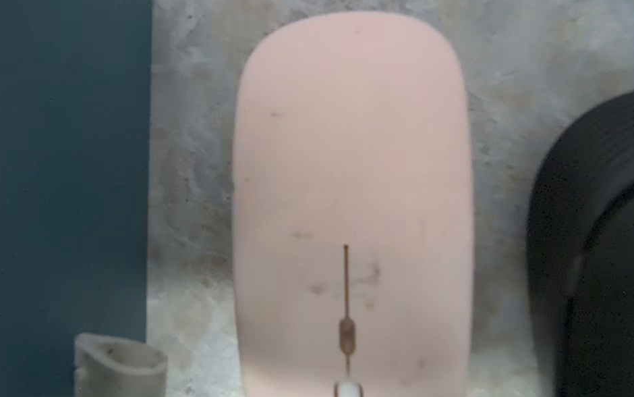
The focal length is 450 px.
1. i need the depth for pixel (202, 149)
(Unit: meters) No need to be exact.
The distance between the lens and pixel (202, 149) is 0.13m.
2. Distance of pixel (369, 348) from the lens? (Unit: meters) No need to be exact.
The depth of pixel (369, 348) is 0.11m.
3. Tell me the distance between the camera and the open drawer @ (38, 135). (Unit: meters) No need to be exact.
Looking through the camera, the open drawer @ (38, 135) is about 0.08m away.
4. i need the depth for the pink mouse @ (351, 240)
(Unit: meters) No need to be exact.
The depth of the pink mouse @ (351, 240) is 0.10m.
5. Is pixel (160, 211) at a shallower depth than pixel (568, 322)? Answer yes or no.
No.
6. What distance separates pixel (160, 211) from the open drawer @ (38, 135)? (Unit: meters) No need to be exact.
The distance from pixel (160, 211) to the open drawer @ (38, 135) is 0.05m.
